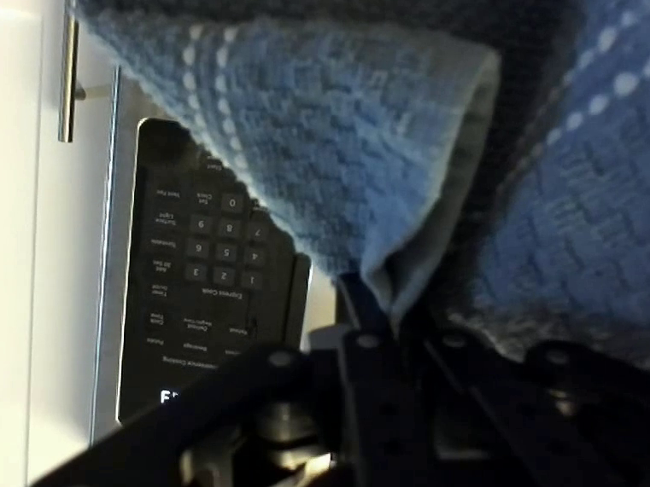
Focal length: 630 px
| lens-to-point [57, 311] distance | 559 millimeters. |
| point [184, 379]-point [412, 398] closer to camera | Point [412, 398]. |
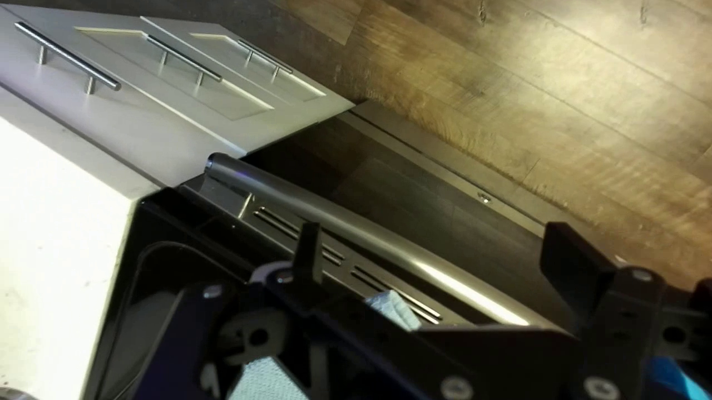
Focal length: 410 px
| lens-to-point [262, 301] distance | 113 millimeters. |
